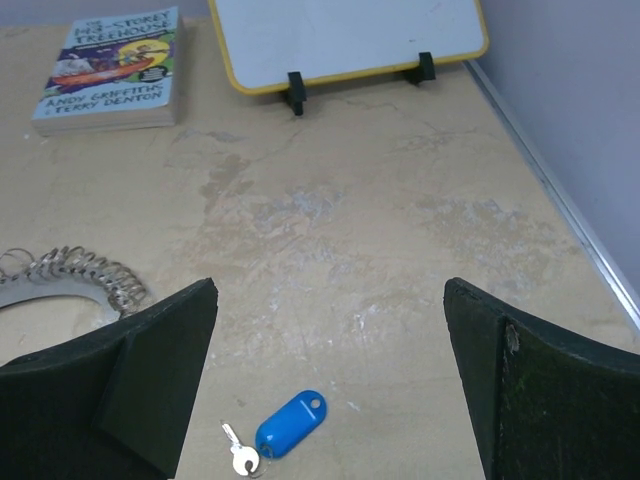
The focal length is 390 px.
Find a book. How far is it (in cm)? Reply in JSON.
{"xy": [114, 79], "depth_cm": 40.7}
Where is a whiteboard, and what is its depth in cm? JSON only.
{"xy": [330, 40], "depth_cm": 40.8}
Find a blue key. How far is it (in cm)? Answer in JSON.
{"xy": [283, 430], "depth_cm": 23.1}
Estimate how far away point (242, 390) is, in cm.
25.1
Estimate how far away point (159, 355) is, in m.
0.10
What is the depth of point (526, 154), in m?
0.41
